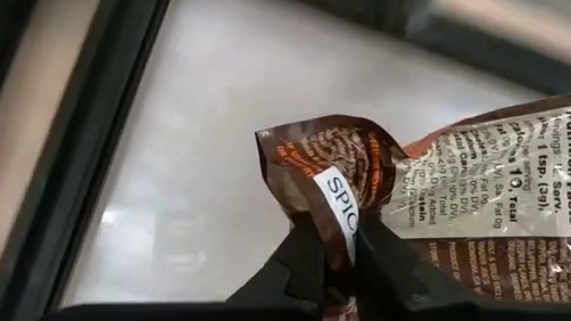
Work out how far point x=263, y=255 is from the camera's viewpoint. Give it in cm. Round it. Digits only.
18
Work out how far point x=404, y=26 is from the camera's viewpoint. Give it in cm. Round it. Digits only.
18
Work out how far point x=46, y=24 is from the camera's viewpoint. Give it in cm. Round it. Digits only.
17
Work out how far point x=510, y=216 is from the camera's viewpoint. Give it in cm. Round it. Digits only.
10
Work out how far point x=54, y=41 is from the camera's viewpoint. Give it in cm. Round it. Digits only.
17
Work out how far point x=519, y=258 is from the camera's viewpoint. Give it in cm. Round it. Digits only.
10
